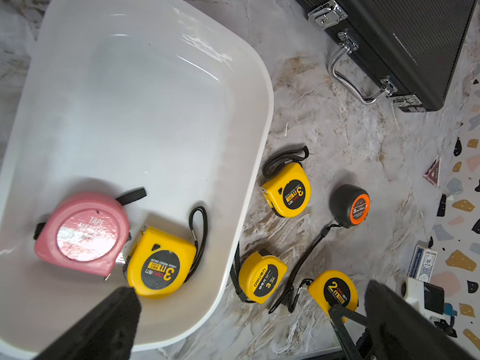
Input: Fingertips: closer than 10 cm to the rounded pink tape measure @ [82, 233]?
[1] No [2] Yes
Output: [1] No
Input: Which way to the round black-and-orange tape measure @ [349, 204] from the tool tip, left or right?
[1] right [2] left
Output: [1] right
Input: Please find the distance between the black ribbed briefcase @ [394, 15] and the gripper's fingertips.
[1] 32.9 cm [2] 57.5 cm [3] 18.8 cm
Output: [1] 32.9 cm
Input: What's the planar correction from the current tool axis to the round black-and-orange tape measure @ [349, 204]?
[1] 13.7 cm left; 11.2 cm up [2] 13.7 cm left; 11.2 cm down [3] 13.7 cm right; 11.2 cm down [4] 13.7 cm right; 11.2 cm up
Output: [3] 13.7 cm right; 11.2 cm down
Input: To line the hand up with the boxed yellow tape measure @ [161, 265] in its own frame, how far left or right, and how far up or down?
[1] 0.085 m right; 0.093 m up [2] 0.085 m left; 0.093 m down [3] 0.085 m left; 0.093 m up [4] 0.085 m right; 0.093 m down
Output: [2] 0.085 m left; 0.093 m down
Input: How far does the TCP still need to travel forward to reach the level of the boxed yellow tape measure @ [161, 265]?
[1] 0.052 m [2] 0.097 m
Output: [2] 0.097 m
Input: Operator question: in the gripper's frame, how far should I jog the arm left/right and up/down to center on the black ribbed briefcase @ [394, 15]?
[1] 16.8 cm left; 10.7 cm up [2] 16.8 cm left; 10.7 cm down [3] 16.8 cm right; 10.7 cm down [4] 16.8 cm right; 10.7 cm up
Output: [4] 16.8 cm right; 10.7 cm up
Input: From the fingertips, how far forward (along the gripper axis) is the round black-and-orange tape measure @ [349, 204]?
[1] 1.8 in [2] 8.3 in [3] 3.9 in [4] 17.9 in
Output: [2] 8.3 in
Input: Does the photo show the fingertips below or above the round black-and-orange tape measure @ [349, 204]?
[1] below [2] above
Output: [1] below
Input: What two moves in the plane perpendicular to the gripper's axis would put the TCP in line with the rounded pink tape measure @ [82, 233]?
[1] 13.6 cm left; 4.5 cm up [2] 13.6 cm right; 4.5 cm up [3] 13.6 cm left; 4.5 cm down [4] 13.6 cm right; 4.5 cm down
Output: [3] 13.6 cm left; 4.5 cm down
